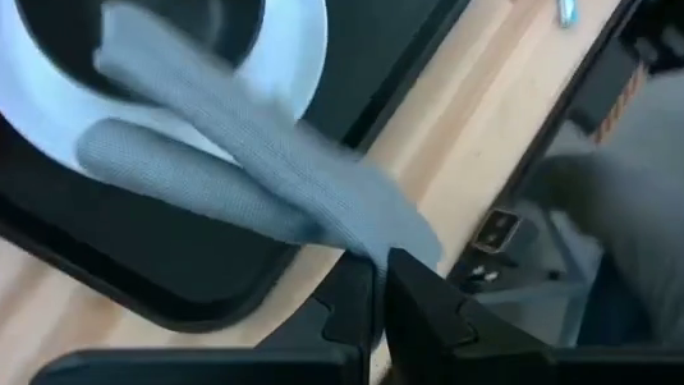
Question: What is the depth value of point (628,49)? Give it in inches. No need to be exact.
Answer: 18 inches

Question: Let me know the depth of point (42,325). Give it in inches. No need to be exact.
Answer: 13 inches

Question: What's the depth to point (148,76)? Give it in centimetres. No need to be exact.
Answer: 11 centimetres

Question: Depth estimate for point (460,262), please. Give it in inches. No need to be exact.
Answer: 16 inches

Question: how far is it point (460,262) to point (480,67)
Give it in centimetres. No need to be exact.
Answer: 20 centimetres

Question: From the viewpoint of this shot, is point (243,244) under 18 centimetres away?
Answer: no

